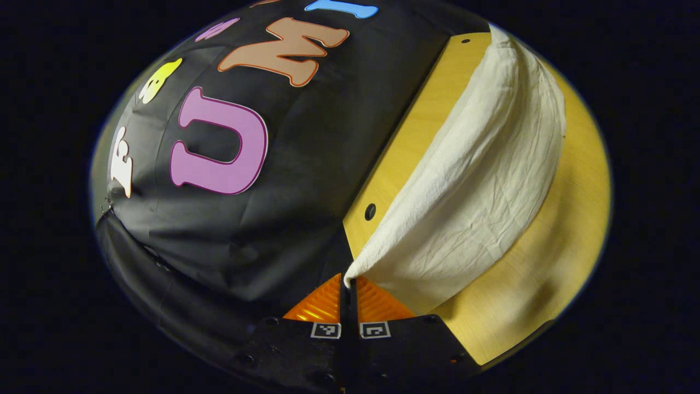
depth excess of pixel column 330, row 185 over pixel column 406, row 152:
3.2 inches
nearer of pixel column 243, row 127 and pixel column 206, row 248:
Pixel column 243, row 127
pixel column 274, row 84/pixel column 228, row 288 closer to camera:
Pixel column 274, row 84
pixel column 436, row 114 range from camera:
14.2 inches
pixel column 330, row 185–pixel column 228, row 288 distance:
23.3 inches
